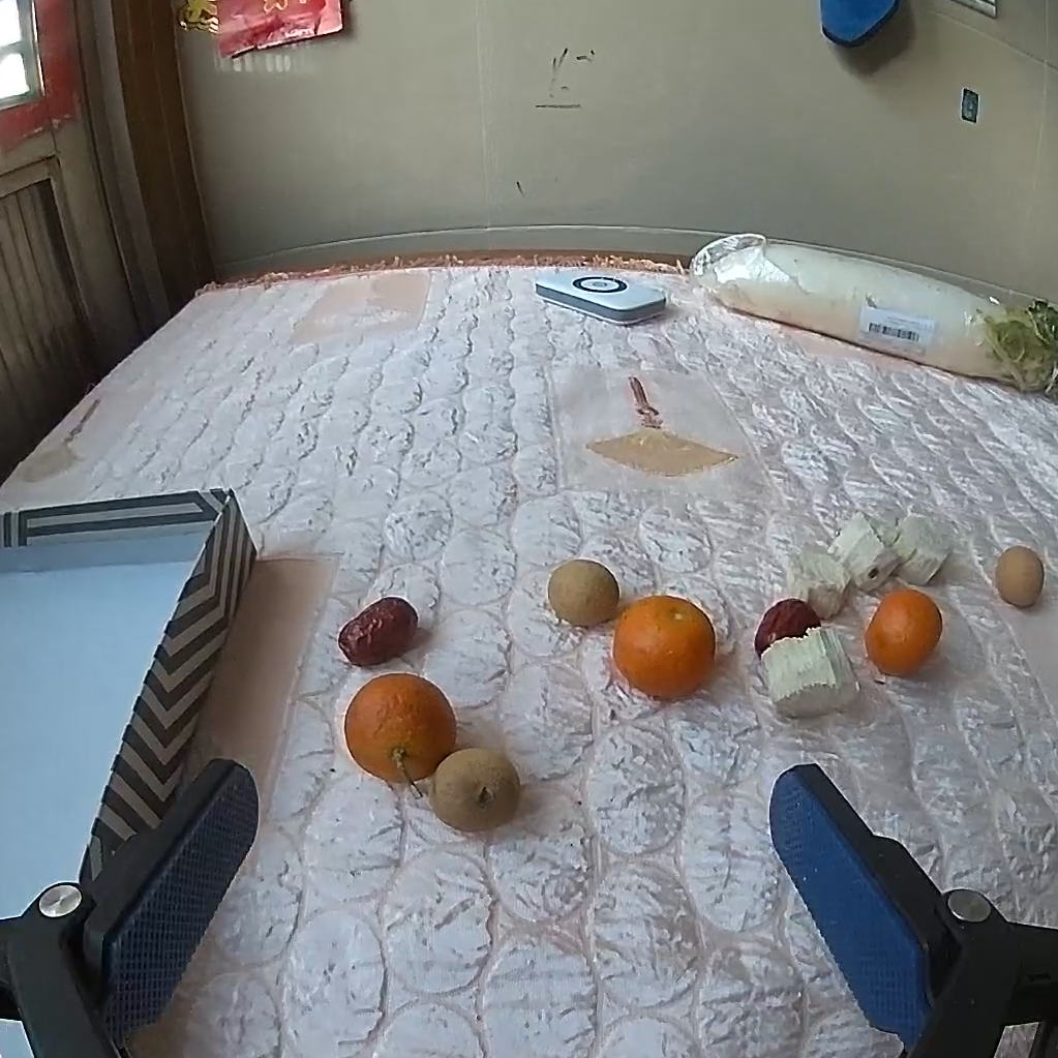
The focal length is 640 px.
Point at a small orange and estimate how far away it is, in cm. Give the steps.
Position in the image: (662, 636)
Edges: (612, 647), (715, 647)
Apparent span = 715 - 612 = 103 px
Physical span: about 3.3 cm
Depth = focal length * physical span / apparent span = 640 * 3.3 / 103 = 20.5 cm
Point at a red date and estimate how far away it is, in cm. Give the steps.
Position in the image: (386, 627)
Edges: (342, 654), (416, 612)
Apparent span = sqrt((416 - 342)^2 + (654 - 612)^2) = 85 px
Physical span: about 3.0 cm
Depth = focal length * physical span / apparent span = 640 * 3.0 / 85 = 22.6 cm
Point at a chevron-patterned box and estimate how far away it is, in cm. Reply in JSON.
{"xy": [116, 552], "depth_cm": 25.4}
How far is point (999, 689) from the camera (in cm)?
19.9
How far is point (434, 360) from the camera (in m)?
0.391
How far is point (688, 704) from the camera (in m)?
0.206
